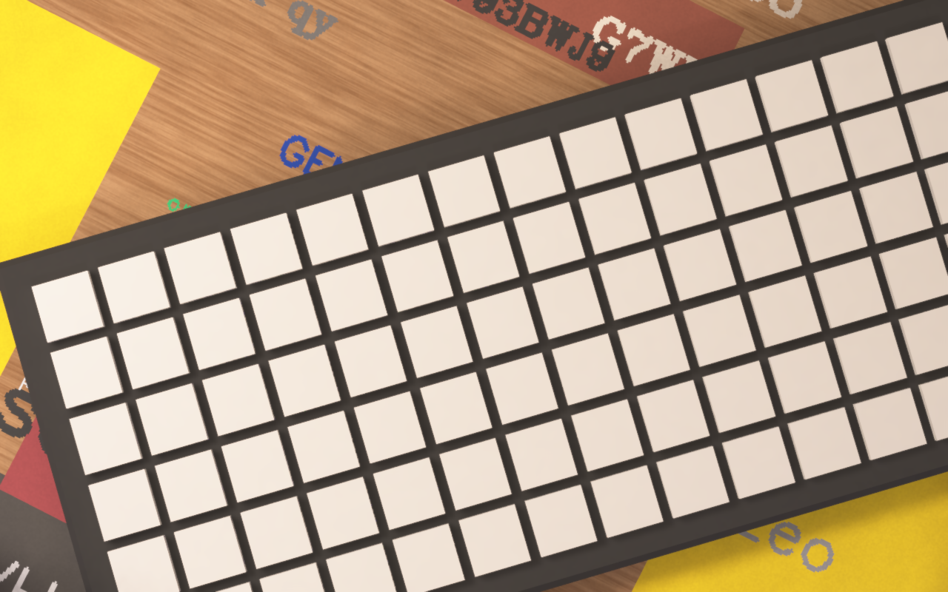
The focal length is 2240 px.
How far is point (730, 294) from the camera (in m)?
0.623
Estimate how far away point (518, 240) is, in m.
0.623
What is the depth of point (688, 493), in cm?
61.8
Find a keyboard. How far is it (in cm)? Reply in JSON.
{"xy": [518, 335], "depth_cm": 61.9}
